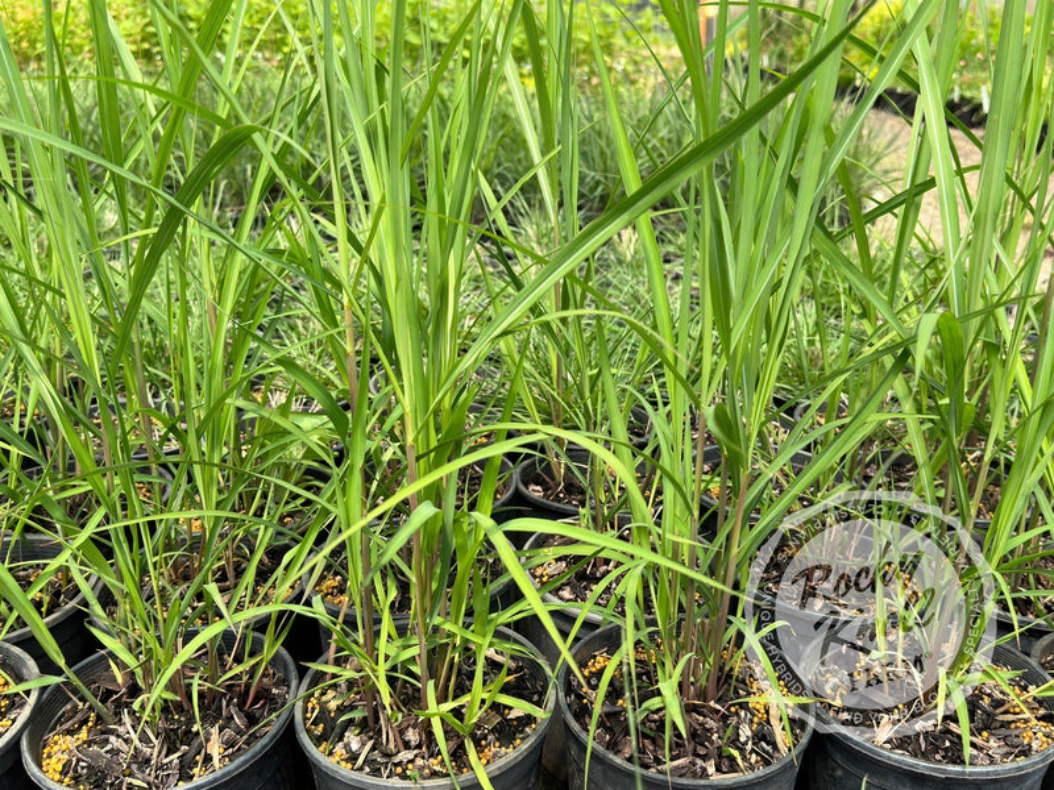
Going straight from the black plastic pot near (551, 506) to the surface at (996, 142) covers 57.9 centimetres.
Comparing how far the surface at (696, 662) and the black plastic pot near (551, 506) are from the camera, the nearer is the surface at (696, 662).
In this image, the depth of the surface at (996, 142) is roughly 92.9 centimetres.
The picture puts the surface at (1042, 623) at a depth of 115.1 centimetres.
